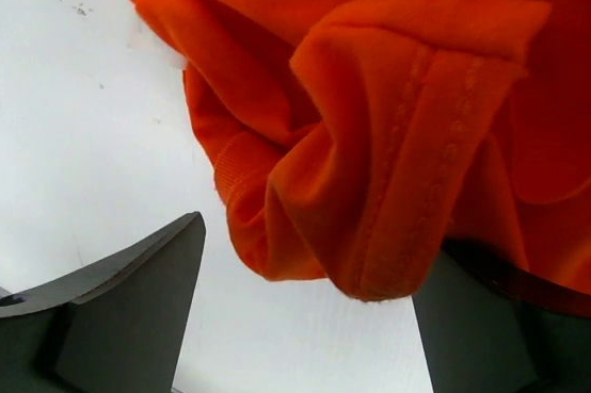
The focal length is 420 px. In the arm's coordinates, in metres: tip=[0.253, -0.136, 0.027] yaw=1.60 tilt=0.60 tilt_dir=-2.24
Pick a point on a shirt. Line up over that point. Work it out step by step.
Shirt: pixel (388, 70)
Going straight down, the gripper lands at: (301, 221)
Error right in the picture ≈ 0.037 m
Error up in the picture ≈ 0.068 m
Picture right, in the arm's axes = (cos(yaw), sin(yaw)) = (cos(1.60), sin(1.60)) = (-0.029, 1.000)
Picture up, in the arm's axes = (-sin(yaw), cos(yaw)) = (-1.000, -0.029)
Move = error right × picture right + error up × picture up = 0.037 × (-0.029, 1.000) + 0.068 × (-1.000, -0.029) = (-0.069, 0.035) m
Goal = tip + move = (0.253, -0.136) + (-0.069, 0.035) = (0.184, -0.101) m
Length of the move = √((-0.069)² + 0.035²) = 0.077 m
Lined up already (within 0.02 m)? 0.077 ≥ 0.02, so no
